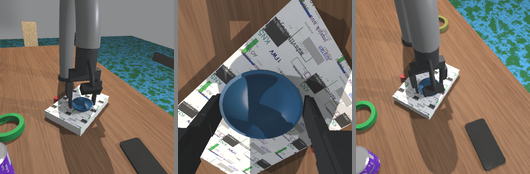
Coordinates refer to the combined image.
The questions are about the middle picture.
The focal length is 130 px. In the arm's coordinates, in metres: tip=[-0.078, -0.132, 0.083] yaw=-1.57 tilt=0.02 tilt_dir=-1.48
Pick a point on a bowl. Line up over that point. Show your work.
Bowl: pixel (261, 104)
Where the gripper would land: (264, 99)
Offset right in the picture ≈ -0.003 m
Offset up in the picture ≈ -0.007 m
Picture right, in the arm's axes = (cos(yaw), sin(yaw)) = (cos(-1.57), sin(-1.57)) = (0.001, -1.000)
Picture up, in the arm's axes = (-sin(yaw), cos(yaw)) = (1.000, 0.001)
Move = offset right · picture right + offset up · picture up = -0.003 · (0.001, -1.000) + (-0.007) · (1.000, 0.001) = (-0.007, 0.003) m
Goal = tip + move = (-0.078, -0.132) + (-0.007, 0.003) = (-0.085, -0.129) m
Length of the move = √((-0.007)² + 0.003²) = 0.008 m
Lined up before moving (within 0.02 m)? 0.008 < 0.02, so yes
